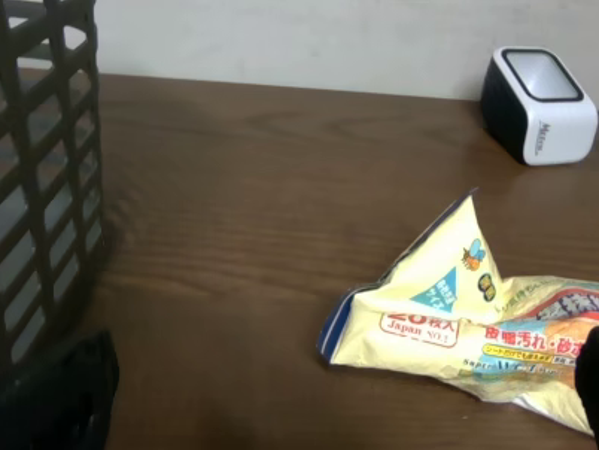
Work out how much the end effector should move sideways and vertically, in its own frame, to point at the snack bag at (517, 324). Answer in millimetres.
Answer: It's 91 millimetres right and 103 millimetres down.
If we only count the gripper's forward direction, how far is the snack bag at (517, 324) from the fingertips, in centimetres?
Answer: Around 12.1 centimetres to go.
